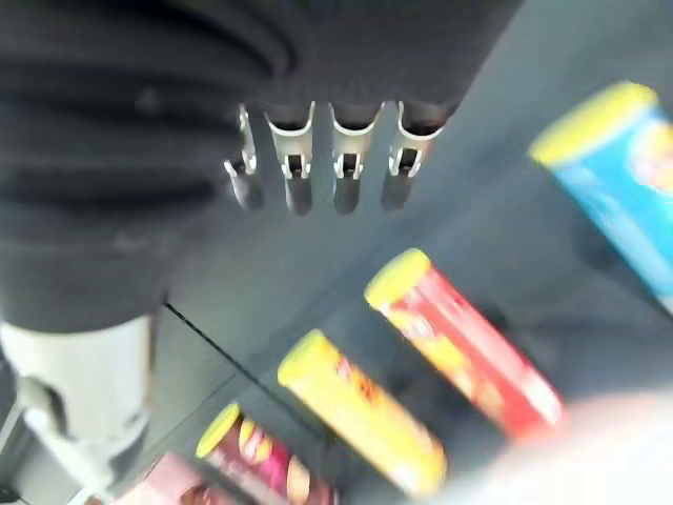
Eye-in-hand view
Camera distance of the spot at pixel column 495, row 36?
=> About 6.0 cm
From this vantage point, how far off is the spot at pixel column 565, row 37?
=> About 34.3 cm
closer to camera: the spot at pixel column 86, row 276 or the spot at pixel column 495, row 297?
=> The spot at pixel column 86, row 276
I'd like the distance from the camera to the spot at pixel column 321, row 263.
=> About 43.9 cm
